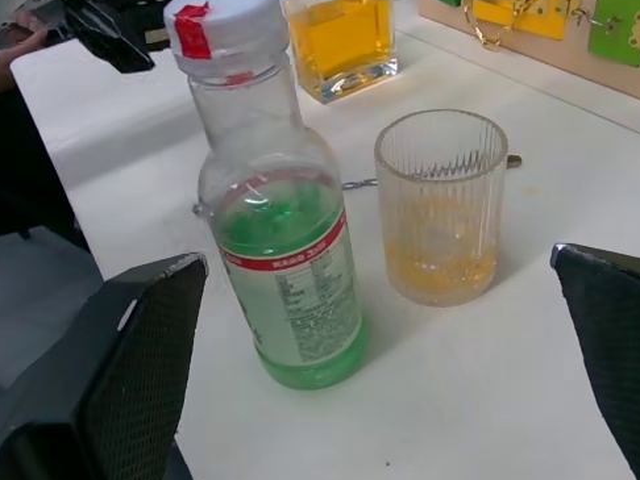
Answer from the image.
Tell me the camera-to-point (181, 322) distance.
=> approximately 0.089 meters
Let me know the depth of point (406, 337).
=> approximately 0.295 meters
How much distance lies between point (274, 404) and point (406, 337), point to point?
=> approximately 0.082 meters
